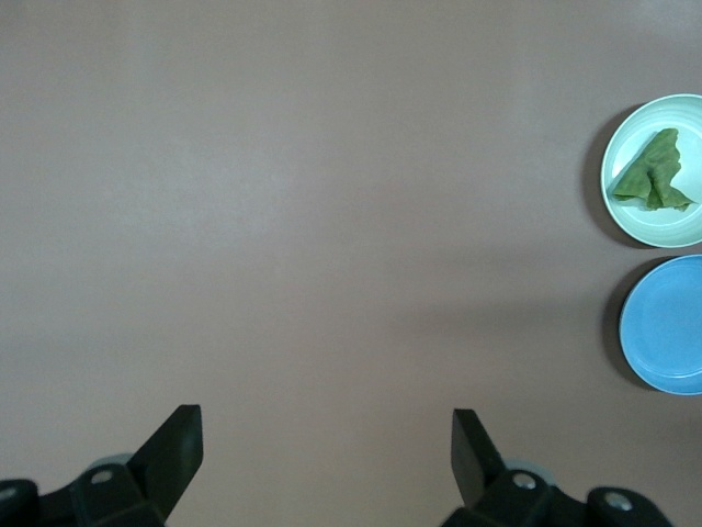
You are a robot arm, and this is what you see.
Give a pixel on the mint plate, and its distance along the optical axis in inches.
Answer:
(668, 225), 22.7 inches
The spot at pixel (100, 188) — depth? (Unit: inches) Answer in a sentence.
Answer:
Relative to the camera, the spot at pixel (100, 188) sits at a depth of 22.9 inches.
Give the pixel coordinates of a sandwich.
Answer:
I don't see any sandwich in this image.
Give me the depth of the spot at pixel (565, 325). (Unit: inches) Answer in a sentence.
Answer:
The camera sees the spot at pixel (565, 325) at a depth of 23.7 inches.
Depth estimate for the lettuce, please. (Unit: inches) Answer in a sentence.
Answer:
The picture puts the lettuce at a depth of 22.2 inches.
